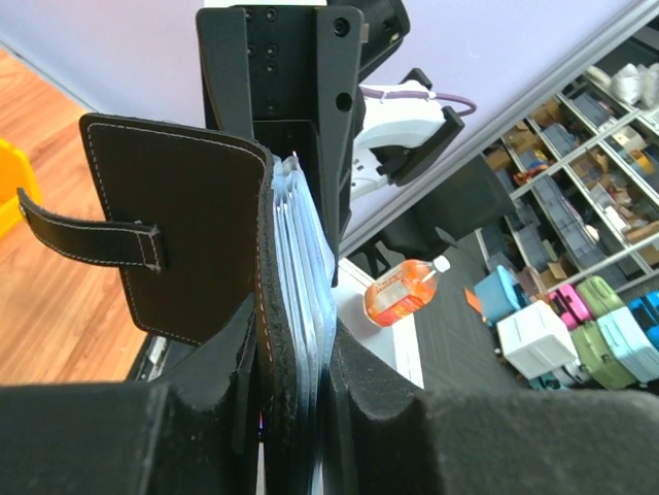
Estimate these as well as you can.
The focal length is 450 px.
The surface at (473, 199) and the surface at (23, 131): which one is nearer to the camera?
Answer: surface at (23, 131)
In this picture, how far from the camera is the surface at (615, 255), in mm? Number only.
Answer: 4202
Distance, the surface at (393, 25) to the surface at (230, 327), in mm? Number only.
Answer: 245
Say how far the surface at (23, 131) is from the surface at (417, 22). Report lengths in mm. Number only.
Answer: 628
